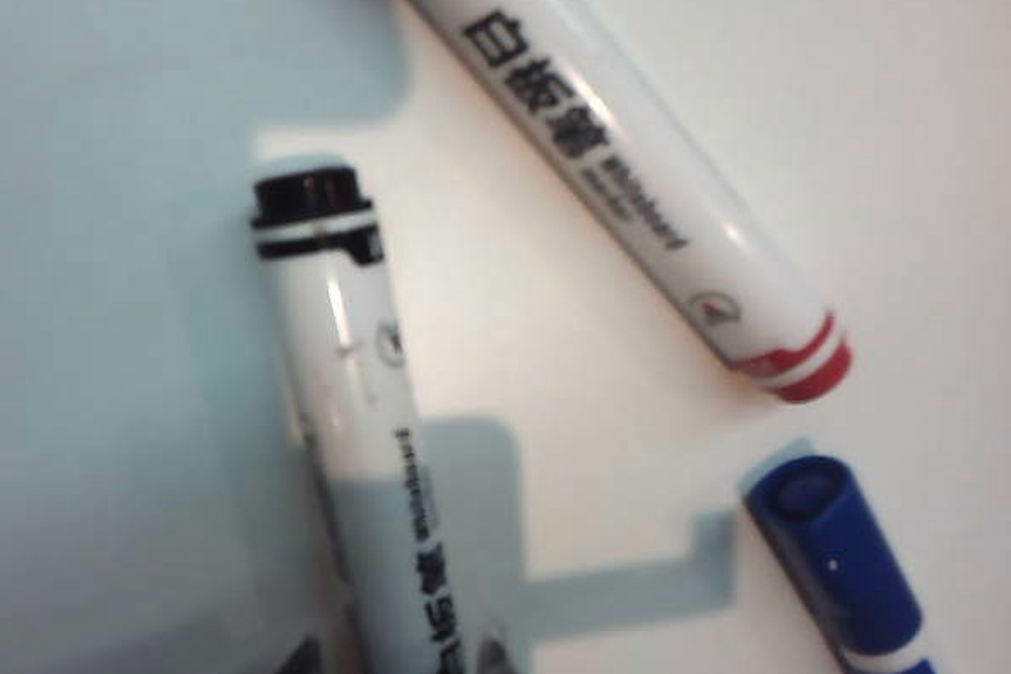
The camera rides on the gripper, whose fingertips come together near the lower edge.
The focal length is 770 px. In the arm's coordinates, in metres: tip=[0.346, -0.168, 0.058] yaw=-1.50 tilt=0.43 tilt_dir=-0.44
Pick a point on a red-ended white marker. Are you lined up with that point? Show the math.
Red-ended white marker: at (519, 28)
Spot straight below the gripper: (394, 634)
Error right in the image ≈ 0.013 m
Error up in the image ≈ 0.077 m
Image right, in the arm's axes = (cos(yaw), sin(yaw)) = (cos(-1.50), sin(-1.50)) = (0.071, -0.997)
Image up, in the arm's axes = (-sin(yaw), cos(yaw)) = (0.997, 0.071)
Move = error right × image right + error up × image up = 0.013 × (0.071, -0.997) + 0.077 × (0.997, 0.071) = (0.078, -0.007) m
New position = tip + move = (0.346, -0.168) + (0.078, -0.007) = (0.424, -0.175) m
Distance to move = √(0.078² + (-0.007)²) = 0.078 m
Lined up (within 0.02 m)? 0.078 ≥ 0.02, so no
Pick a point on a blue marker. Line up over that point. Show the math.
Blue marker: at (808, 507)
Spot straight below the gripper: (394, 634)
Error right in the image ≈ 0.063 m
Error up in the image ≈ 0.014 m
Image right, in the arm's axes = (cos(yaw), sin(yaw)) = (cos(-1.50), sin(-1.50)) = (0.071, -0.997)
Image up, in the arm's axes = (-sin(yaw), cos(yaw)) = (0.997, 0.071)
Move = error right × image right + error up × image up = 0.063 × (0.071, -0.997) + 0.014 × (0.997, 0.071) = (0.018, -0.062) m
New position = tip + move = (0.346, -0.168) + (0.018, -0.062) = (0.364, -0.230) m
Distance to move = √(0.018² + (-0.062)²) = 0.065 m
Lined up already (within 0.02 m)? 0.065 ≥ 0.02, so no
